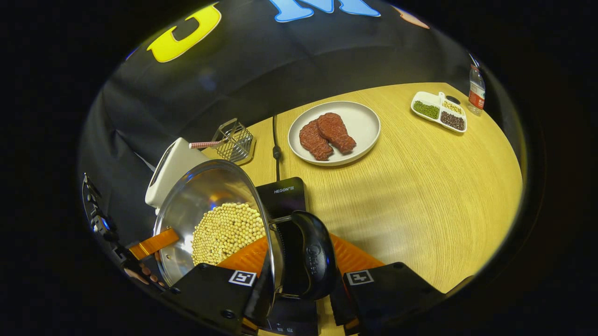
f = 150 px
<question>Not the pixel distance, the real one: how far is pixel (347, 231) from the flat black cooktop at (287, 196)? Roughly is fine.</question>
<answer>112 mm</answer>
<question>Not the pixel distance, the real one: how far is pixel (281, 93) from pixel (351, 203)? Roughly is fine.</question>
<answer>423 mm</answer>
<question>Not the pixel distance, the real one: how far is pixel (366, 256) from pixel (321, 156)? Roughly is fine.</question>
<answer>224 mm</answer>
<question>Not the pixel distance, the real one: how far is pixel (376, 70) from pixel (424, 145)? Roughly is fine.</question>
<answer>336 mm</answer>
<question>How far off is the flat black cooktop at (287, 196) from whoever took this picture? Roughly is fine.</question>
<answer>219 mm</answer>
<question>Depth difference? pixel (347, 231) vs. pixel (366, 256). Roughly is fine.</question>
<answer>121 mm</answer>
